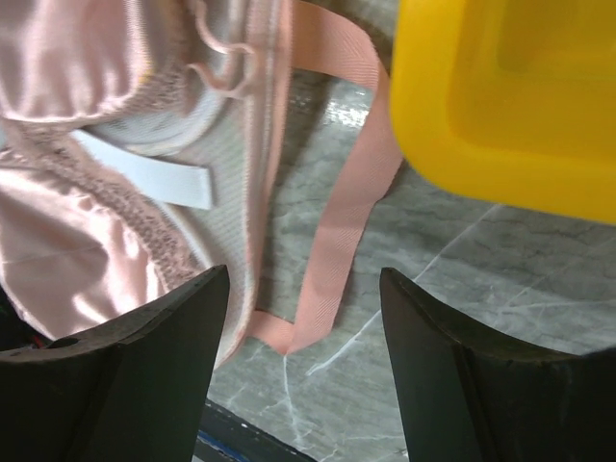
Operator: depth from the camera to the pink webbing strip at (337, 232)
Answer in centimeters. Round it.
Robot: Roughly 18 centimeters.
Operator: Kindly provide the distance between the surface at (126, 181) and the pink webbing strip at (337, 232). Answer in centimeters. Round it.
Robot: Roughly 11 centimeters.
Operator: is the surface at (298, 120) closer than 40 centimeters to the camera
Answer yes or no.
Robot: Yes.
